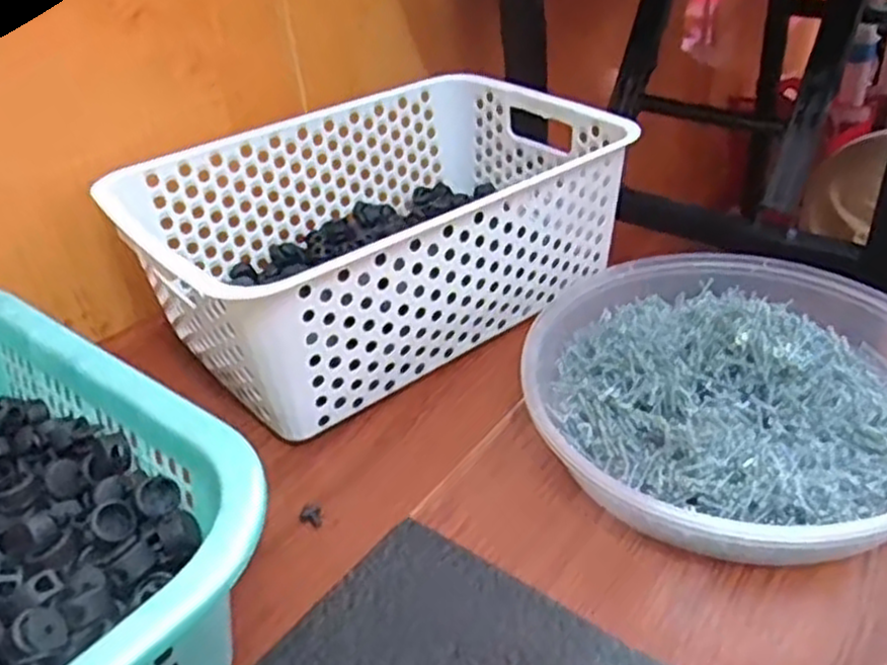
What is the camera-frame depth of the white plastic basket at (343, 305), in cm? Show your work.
Edge pixels: (194, 357), (628, 120)
Actual size across the line of sight ≈ 33.9 cm
Size in pixels = sqrt((628 - 194)^2 + (357 - 120)^2) = 494 px
Focal length ≈ 780 px
Distance = focal length * actual size / size in pixels = 780 * 33.9 / 494 = 53.5 cm
